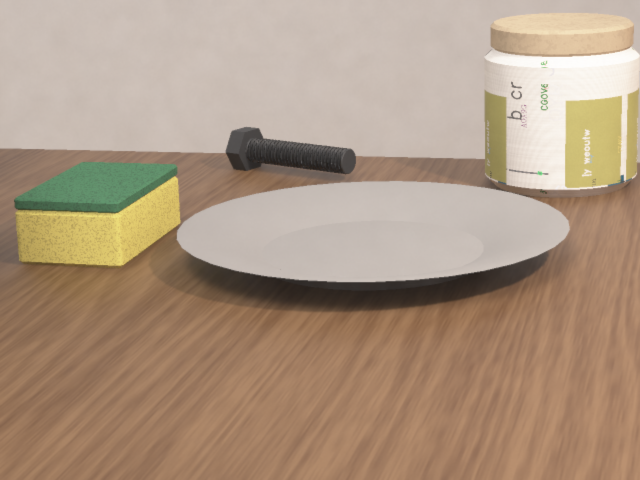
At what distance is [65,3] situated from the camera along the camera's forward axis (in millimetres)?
3417

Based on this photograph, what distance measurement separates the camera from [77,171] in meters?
0.84

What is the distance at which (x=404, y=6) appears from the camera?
3.48 meters

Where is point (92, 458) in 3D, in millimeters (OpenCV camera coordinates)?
(-79, 76, 547)

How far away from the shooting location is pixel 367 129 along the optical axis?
3.54m

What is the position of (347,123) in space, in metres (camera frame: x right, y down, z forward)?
(0.062, -0.263, 3.537)

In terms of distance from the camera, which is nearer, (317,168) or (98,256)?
(98,256)

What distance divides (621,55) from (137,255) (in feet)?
0.97

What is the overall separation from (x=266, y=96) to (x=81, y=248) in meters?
2.75

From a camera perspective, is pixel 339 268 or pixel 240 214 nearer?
pixel 339 268

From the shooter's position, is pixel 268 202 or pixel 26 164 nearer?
pixel 268 202

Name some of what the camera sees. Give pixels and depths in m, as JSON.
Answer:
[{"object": "bolt", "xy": [284, 154], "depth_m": 0.963}, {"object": "plate", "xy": [373, 233], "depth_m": 0.813}]

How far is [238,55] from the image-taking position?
3.48 metres

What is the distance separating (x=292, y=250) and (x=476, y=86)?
2.80 metres

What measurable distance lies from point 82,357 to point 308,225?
210 mm

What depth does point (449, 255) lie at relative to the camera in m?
0.77

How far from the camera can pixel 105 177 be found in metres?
0.82

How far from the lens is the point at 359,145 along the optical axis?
3552 mm
